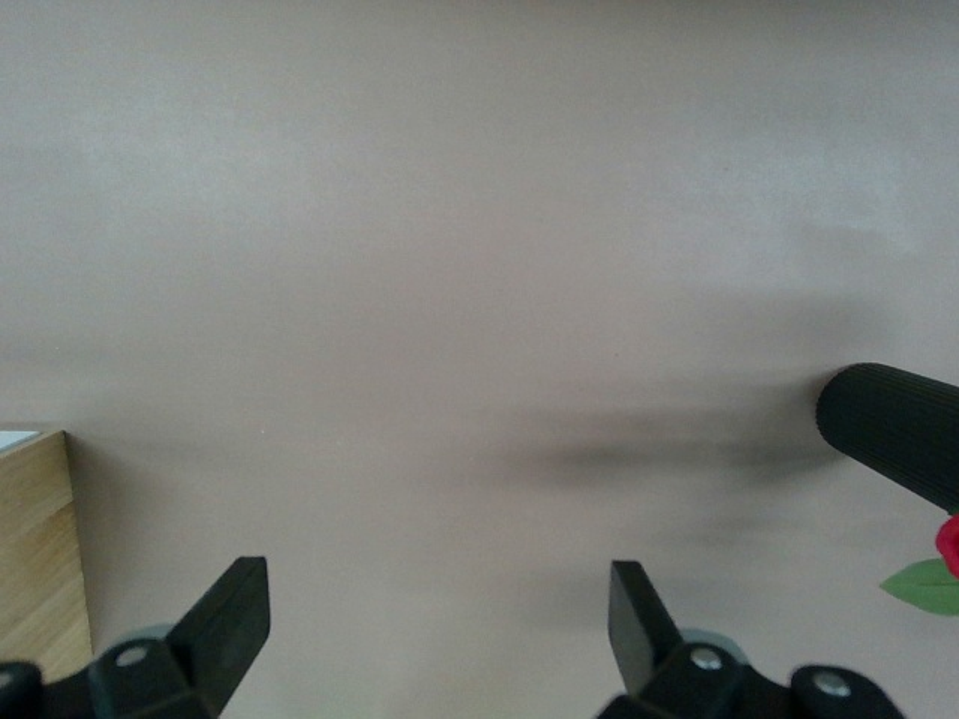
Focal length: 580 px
Lateral offset, tool tip to the cylinder @ <892, 427> in cm? No need to be exact.
Approximately 34 centimetres right.
Along the approach vector, what's the offset from the TCP to the cylinder @ <892, 427> in cm? No need to be exact.
Roughly 29 centimetres.
